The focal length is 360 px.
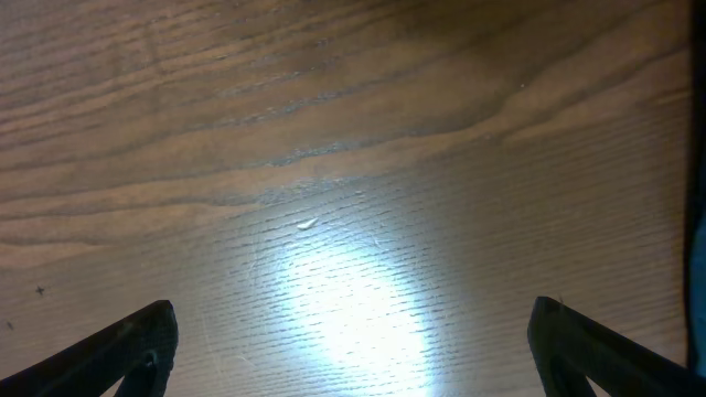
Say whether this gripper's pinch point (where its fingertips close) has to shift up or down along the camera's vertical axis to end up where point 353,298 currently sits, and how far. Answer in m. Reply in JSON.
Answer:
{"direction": "down", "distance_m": 0.029}

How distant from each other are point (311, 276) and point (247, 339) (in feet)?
0.212

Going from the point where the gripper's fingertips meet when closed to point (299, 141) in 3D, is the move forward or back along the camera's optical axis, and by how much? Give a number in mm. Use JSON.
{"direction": "forward", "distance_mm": 106}

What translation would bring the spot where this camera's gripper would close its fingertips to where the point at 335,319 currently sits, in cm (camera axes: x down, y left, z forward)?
(4.4, 0.9, 13.5)

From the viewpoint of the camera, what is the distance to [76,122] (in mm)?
203

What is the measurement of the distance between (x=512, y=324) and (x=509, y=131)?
12.2cm

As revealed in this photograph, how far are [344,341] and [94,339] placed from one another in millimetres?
182

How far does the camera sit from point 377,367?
238mm

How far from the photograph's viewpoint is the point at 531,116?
19.3cm

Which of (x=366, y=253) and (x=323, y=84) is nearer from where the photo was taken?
(x=323, y=84)

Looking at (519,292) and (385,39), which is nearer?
(385,39)

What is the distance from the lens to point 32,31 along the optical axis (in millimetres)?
191

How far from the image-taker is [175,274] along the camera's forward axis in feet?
0.741

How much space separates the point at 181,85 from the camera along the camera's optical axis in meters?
0.196

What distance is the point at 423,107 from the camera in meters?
0.194

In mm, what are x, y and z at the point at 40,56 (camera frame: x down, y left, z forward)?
(-77, 170, 195)

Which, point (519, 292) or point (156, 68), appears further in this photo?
point (519, 292)

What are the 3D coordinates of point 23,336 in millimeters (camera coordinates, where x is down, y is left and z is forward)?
(96, 223, 243)

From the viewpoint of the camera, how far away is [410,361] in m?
0.236

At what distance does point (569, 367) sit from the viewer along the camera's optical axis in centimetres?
8.2

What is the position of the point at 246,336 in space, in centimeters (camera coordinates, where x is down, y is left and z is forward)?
(9.2, 6.8, 23.6)

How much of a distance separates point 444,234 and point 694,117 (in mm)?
145

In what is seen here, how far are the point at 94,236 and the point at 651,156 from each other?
33.1 centimetres

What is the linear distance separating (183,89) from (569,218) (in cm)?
23.1

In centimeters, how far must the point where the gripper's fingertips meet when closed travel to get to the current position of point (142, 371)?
5.0
